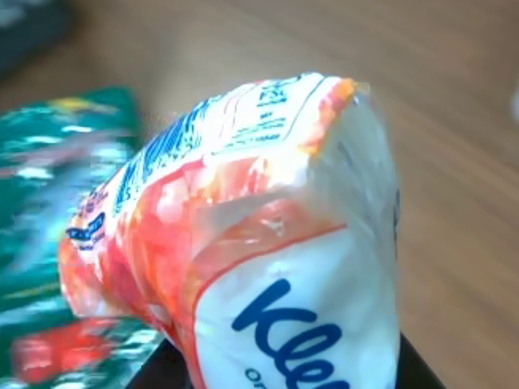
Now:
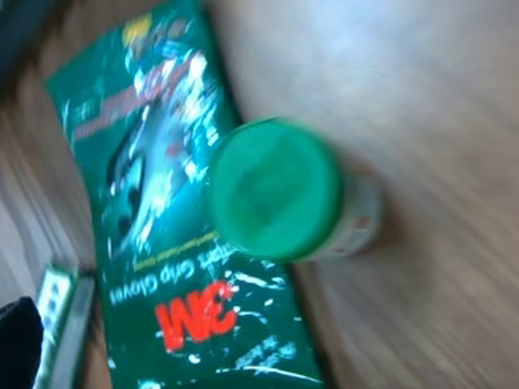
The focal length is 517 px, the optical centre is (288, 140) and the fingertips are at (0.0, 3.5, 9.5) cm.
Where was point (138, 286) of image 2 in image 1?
[8, 316]
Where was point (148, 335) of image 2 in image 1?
[4, 367]
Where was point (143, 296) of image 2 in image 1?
[11, 326]
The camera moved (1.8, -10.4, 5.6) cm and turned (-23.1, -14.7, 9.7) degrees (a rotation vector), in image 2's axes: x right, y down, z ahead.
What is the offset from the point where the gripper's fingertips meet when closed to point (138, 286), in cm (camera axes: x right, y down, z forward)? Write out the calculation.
Same point in image 1: (8, 316)
Lens distortion: small
Corrected for the turn = (8, 316) rotated by (23.1, 14.7, -9.7) degrees = (185, 123)
Shift in y = 123 - 286 = -163 px
Pixels from centre = 123 - 140 = -17 px
Depth = (focal length * move down - pixels from centre * move ahead) / shift = (517 * (-10.4) - (-17) * 5.6) / (-163) = (-5376.8 - (-95.2)) / (-163) = -5281.6 / (-163) = 32.4 cm
Right of the camera = (x - centre x) * depth / focal length = (138 - 288) * 32.4 / 517 = -9.4 cm
Down from the camera = (y - centre y) * depth / focal length = (286 - 140) * 32.4 / 517 = 9.1 cm
From the fingertips = (right, down, depth) - fingertips = (-9.4, 9.1, 32.4) - (0.0, 3.5, 9.5) = (-9.4, 5.6, 22.9) cm
Between the fingers? no
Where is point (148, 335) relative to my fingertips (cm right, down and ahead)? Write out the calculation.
Same point in image 1: (4, 367)
Lens distortion: small
Corrected for the turn = (4, 367) rotated by (23.1, 14.7, -9.7) degrees = (194, 162)
Shift in y = 162 - 335 = -173 px
Pixels from centre = 162 - 140 = 22 px
Depth = (focal length * move down - pixels from centre * move ahead) / shift = (517 * (-10.4) - 22 * 5.6) / (-173) = (-5376.8 - 123.2) / (-173) = -5500 / (-173) = 31.8 cm
Right of the camera = (x - centre x) * depth / focal length = (148 - 288) * 31.8 / 517 = -8.6 cm
Down from the camera = (y - centre y) * depth / focal length = (335 - 140) * 31.8 / 517 = 12.0 cm
From the fingertips = (right, down, depth) - fingertips = (-8.6, 12.0, 31.8) - (0.0, 3.5, 9.5) = (-8.6, 8.5, 22.3) cm
Between the fingers? no
